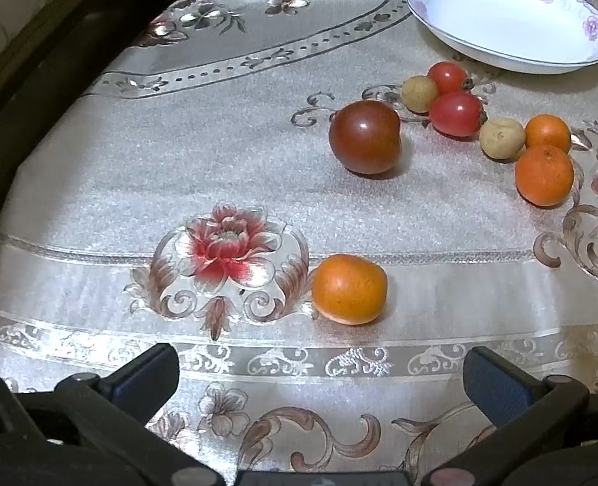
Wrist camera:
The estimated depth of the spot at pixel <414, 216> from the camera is 23 cm.
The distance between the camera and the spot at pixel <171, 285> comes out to 22 cm.
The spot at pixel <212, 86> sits 31 cm from the camera.
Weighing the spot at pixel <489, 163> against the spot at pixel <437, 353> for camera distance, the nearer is the spot at pixel <437, 353>.
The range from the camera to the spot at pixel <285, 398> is 18 cm.
